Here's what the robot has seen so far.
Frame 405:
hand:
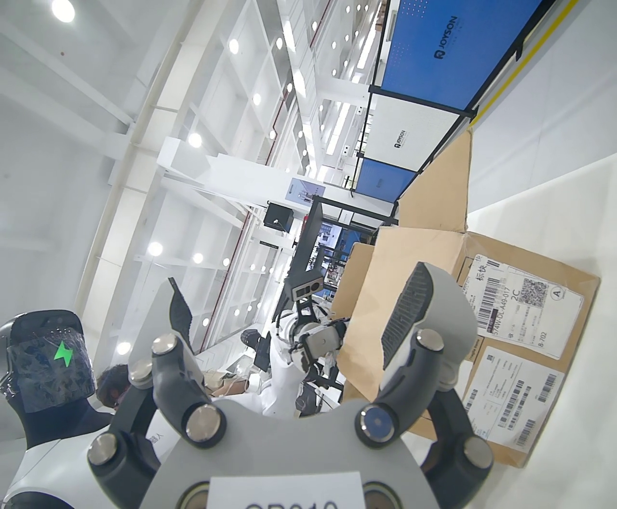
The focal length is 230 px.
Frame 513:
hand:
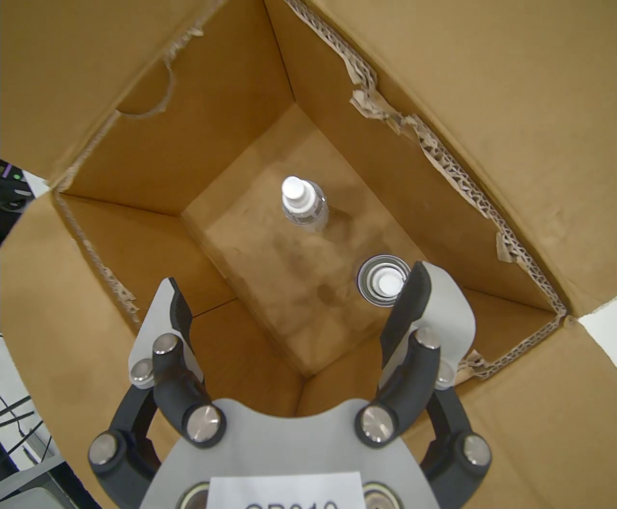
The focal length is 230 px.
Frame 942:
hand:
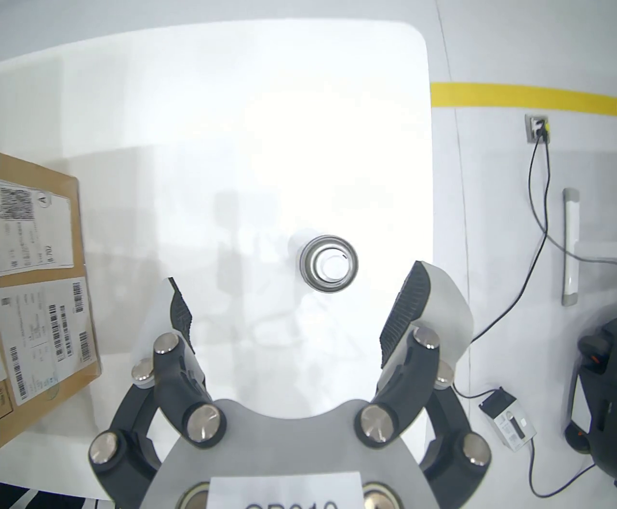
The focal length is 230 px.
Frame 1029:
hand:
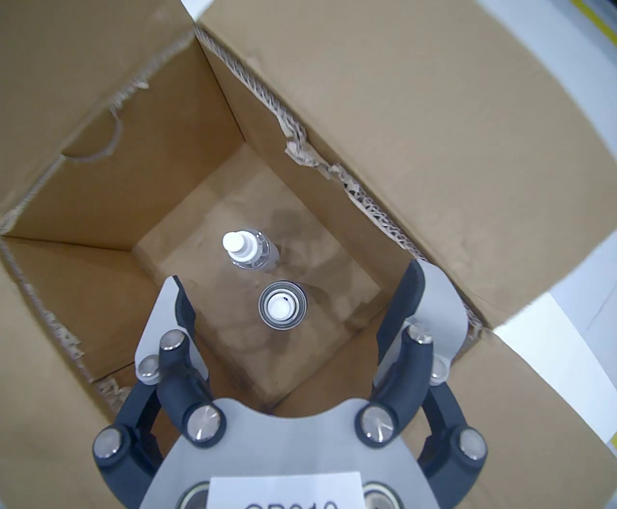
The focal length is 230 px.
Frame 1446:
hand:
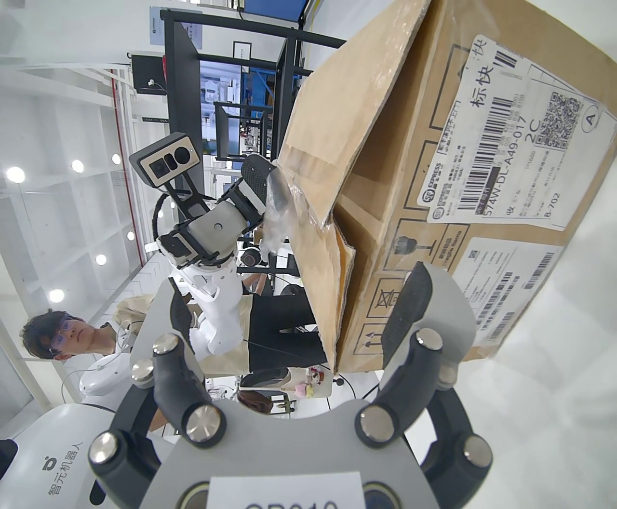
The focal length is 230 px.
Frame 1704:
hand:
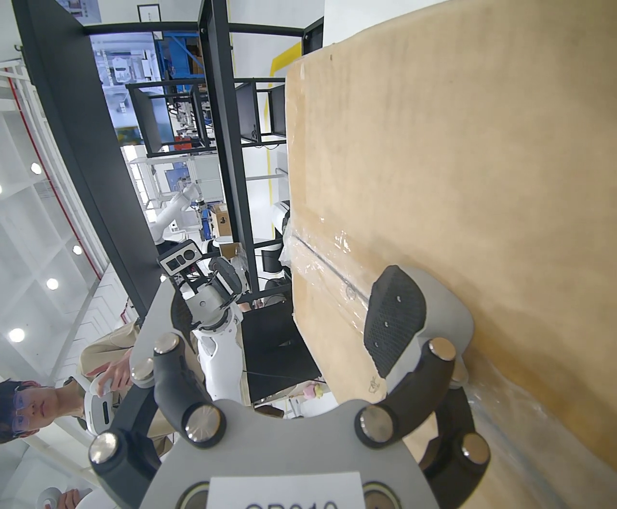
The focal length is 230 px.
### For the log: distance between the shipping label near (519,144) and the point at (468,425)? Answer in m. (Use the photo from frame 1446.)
~0.139 m

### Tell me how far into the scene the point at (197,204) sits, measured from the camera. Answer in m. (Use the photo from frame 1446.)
~0.287 m

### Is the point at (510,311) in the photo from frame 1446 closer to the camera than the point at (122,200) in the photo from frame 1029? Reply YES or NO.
YES

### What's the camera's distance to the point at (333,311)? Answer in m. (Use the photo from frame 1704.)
~0.179 m

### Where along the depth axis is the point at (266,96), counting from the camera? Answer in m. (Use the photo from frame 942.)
~0.246 m

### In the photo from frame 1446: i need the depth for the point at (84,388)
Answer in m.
~0.474 m

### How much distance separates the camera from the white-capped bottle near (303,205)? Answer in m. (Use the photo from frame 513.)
~0.173 m

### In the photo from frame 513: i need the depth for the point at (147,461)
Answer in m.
~0.063 m

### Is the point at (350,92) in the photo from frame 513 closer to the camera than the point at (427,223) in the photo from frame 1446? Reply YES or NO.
NO

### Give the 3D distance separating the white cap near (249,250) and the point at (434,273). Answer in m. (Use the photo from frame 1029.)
~0.127 m

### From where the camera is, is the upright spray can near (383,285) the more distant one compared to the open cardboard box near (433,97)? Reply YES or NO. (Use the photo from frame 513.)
YES

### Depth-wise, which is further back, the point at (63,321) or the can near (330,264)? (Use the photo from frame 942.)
the point at (63,321)

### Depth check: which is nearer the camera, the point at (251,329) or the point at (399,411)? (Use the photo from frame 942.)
the point at (399,411)

